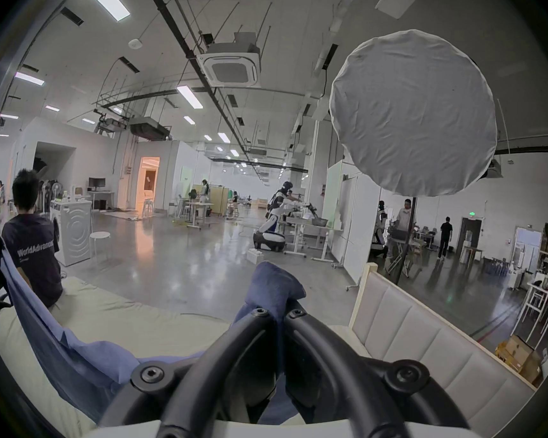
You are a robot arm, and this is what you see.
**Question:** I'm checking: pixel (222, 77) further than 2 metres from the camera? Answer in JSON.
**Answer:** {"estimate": true}

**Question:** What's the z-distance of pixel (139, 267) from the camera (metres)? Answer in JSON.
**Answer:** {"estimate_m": 2.13}

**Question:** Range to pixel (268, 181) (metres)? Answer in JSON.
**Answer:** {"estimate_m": 6.81}

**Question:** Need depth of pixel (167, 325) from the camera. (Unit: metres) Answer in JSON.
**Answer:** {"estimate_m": 0.68}

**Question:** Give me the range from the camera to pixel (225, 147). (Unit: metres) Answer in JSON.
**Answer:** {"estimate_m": 6.96}

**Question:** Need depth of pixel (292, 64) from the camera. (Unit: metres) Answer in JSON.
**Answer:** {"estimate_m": 3.73}

